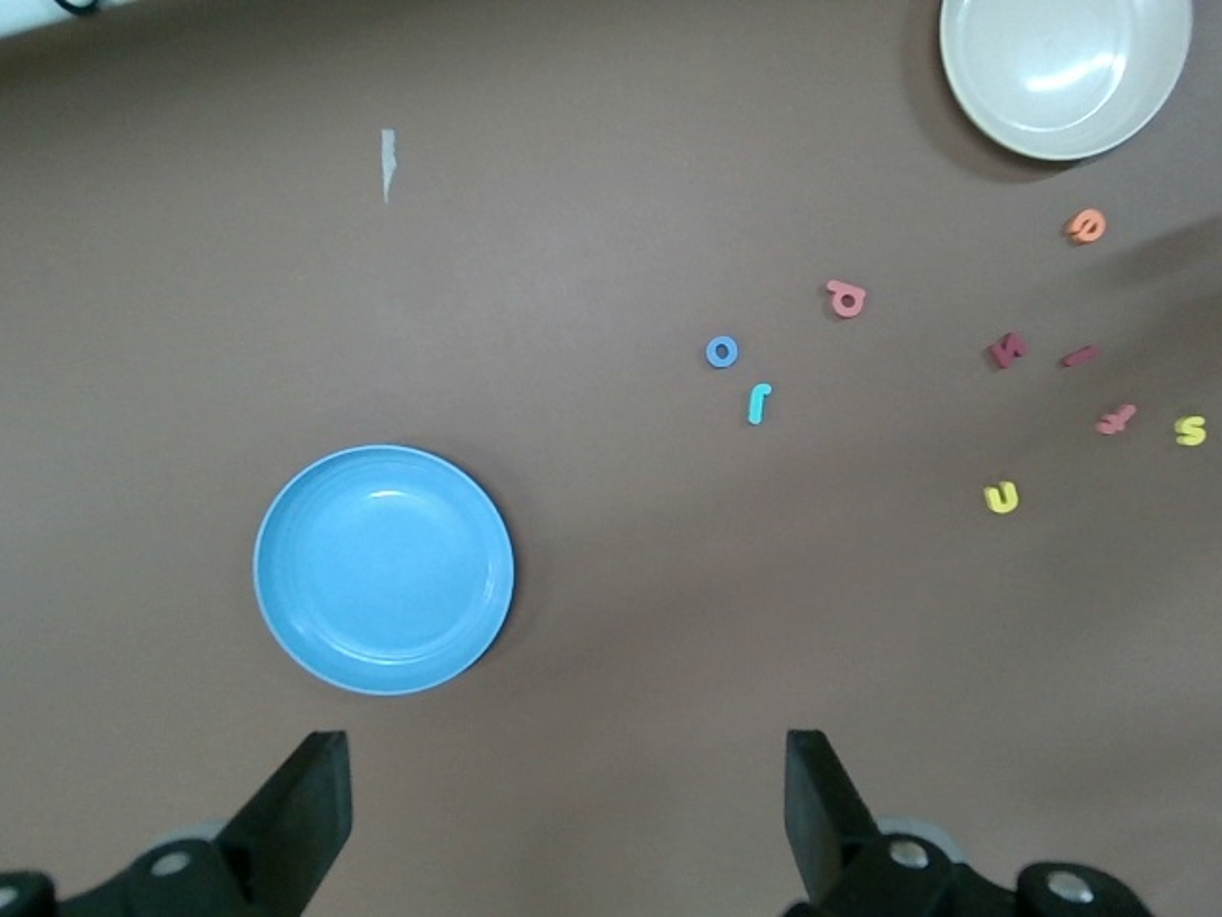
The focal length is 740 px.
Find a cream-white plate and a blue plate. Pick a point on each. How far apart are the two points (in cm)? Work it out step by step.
Cream-white plate: at (1058, 77), depth: about 58.1 cm
Blue plate: at (384, 554), depth: about 58.4 cm
Gap in the image plane: about 65.4 cm
Depth gap = 58.4 - 58.1 = 0.3 cm
Total distance = sqrt(gap in the image plane^2 + depth gap^2) = sqrt(65.4^2 + 0.3^2) = 65.4 cm
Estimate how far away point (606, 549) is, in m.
0.602
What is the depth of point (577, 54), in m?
0.562
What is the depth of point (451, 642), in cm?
58.8
